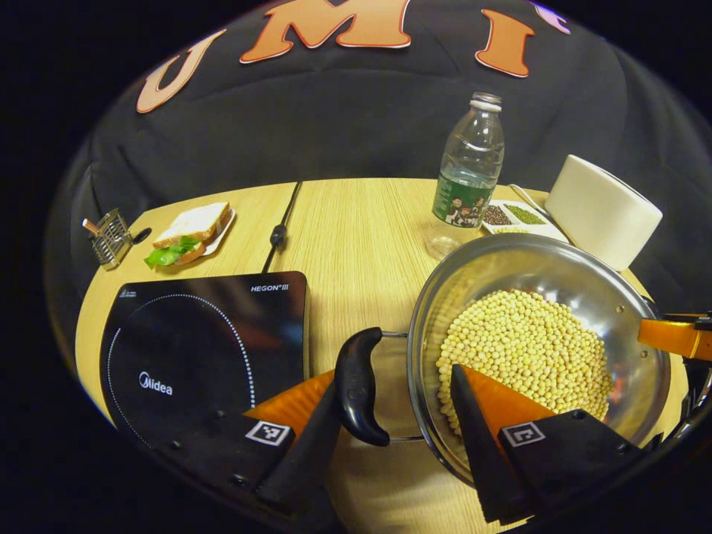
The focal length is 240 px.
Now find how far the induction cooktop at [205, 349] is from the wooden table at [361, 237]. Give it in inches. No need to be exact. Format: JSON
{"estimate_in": 9}

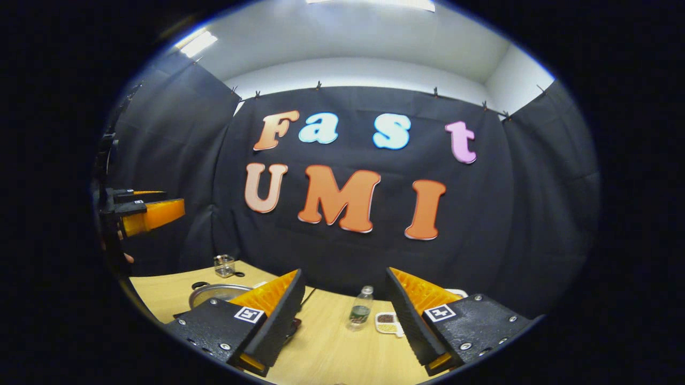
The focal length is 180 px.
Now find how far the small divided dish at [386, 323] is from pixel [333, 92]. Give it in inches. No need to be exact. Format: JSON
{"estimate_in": 51}

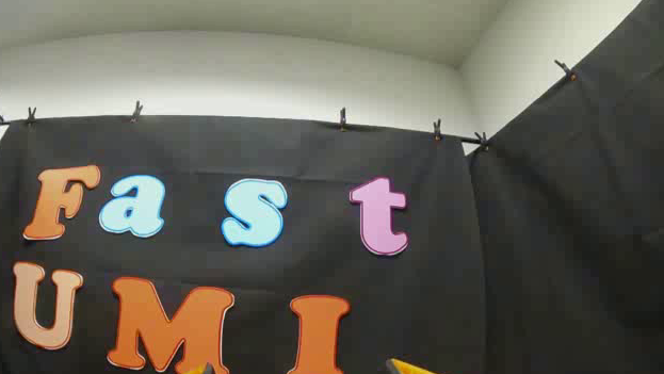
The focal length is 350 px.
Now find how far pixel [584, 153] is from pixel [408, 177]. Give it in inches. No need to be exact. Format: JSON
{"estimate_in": 24}

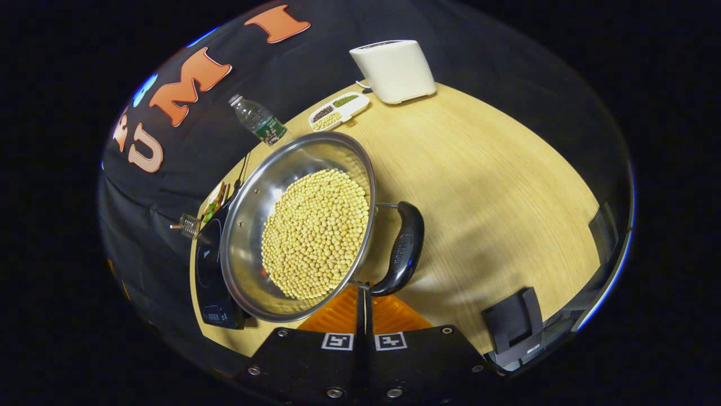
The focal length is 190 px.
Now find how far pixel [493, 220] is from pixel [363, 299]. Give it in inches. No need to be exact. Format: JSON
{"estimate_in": 6}

